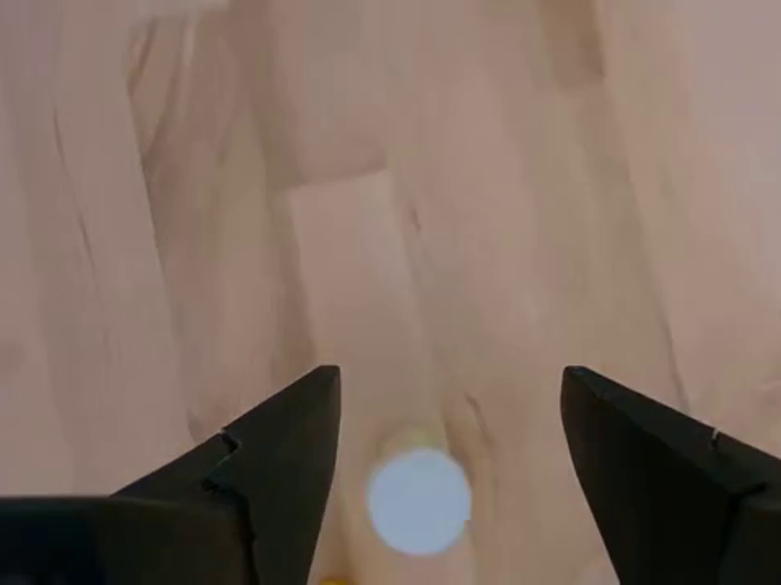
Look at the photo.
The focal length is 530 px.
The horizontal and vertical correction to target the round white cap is one centimetre to the left and four centimetres down.
